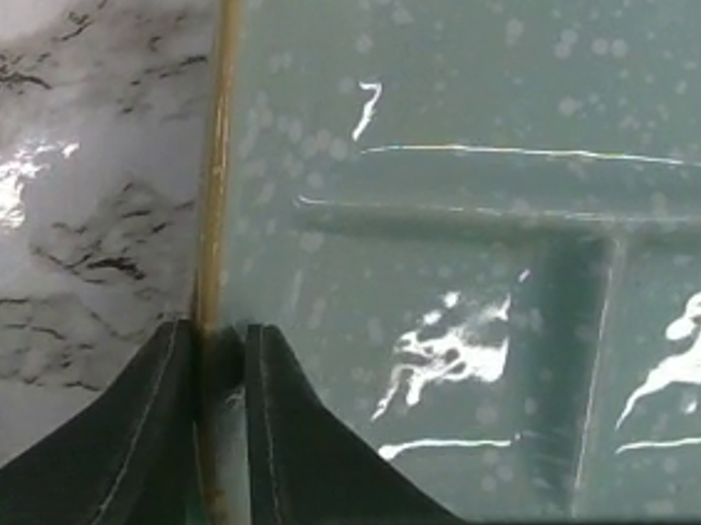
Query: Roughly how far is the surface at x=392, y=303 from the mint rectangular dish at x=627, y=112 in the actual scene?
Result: 5.0cm
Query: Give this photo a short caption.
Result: Gripper at the edge of a glossy plate
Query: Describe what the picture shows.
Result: Two dark gripper fingers straddle the brownish rim of a glossy, pale green speckled dish with raised ridges, which sits on a white marbled surface with dark veins.
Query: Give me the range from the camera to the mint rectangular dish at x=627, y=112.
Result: 16.5cm
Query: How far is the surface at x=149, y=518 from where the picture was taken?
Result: 10.1cm
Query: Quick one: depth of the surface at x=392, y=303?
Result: 16.7cm
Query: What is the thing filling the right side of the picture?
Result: It is a shiny, pale green speckled dish or tray with ridges and a brownish edge.
